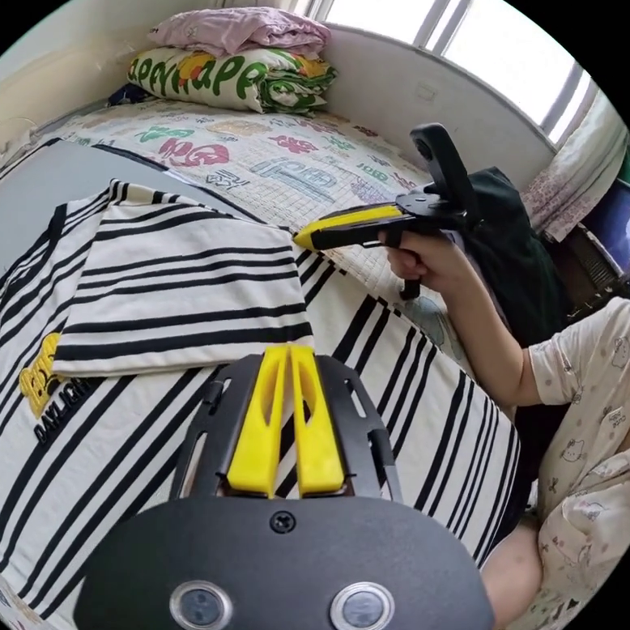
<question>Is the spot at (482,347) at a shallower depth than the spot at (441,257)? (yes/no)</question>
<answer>No</answer>
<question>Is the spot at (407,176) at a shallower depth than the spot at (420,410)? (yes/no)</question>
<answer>No</answer>
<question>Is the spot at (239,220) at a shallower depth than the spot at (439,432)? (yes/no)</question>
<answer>No</answer>
